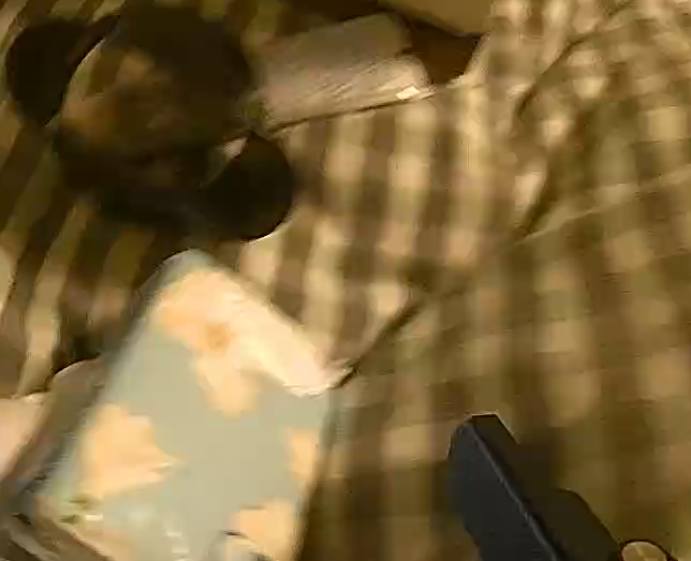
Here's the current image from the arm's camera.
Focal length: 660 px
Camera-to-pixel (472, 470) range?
About 10.3 centimetres.

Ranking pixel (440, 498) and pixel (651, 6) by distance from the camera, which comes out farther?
Pixel (651, 6) is the farther one.

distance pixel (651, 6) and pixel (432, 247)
It's about 14.6 centimetres.

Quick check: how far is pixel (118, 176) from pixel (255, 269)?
Best guess: 4.3 centimetres.

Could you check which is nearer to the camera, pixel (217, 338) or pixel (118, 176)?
Pixel (217, 338), it seems.

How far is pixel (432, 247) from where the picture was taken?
The camera is 18.5 centimetres from pixel (432, 247).

